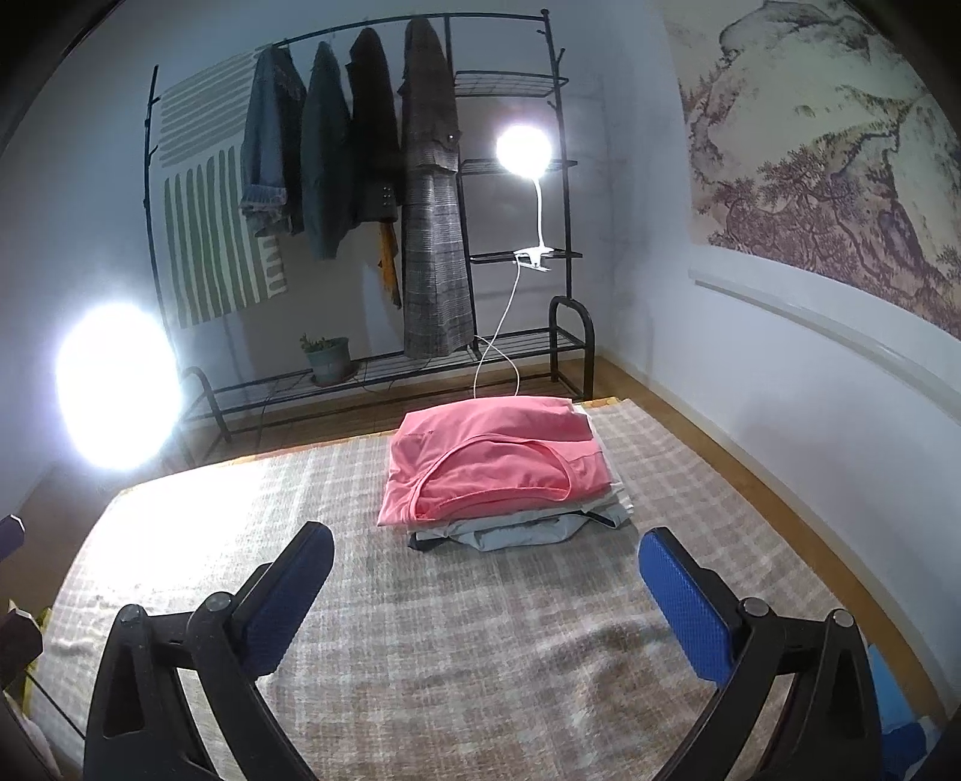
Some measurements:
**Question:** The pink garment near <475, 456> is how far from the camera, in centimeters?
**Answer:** around 44.2 cm

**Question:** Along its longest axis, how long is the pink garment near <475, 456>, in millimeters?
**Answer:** around 266 mm

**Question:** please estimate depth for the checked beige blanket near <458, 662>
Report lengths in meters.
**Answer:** around 0.280 m

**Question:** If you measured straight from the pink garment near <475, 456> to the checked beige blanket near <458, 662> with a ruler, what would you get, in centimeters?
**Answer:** around 23.8 cm

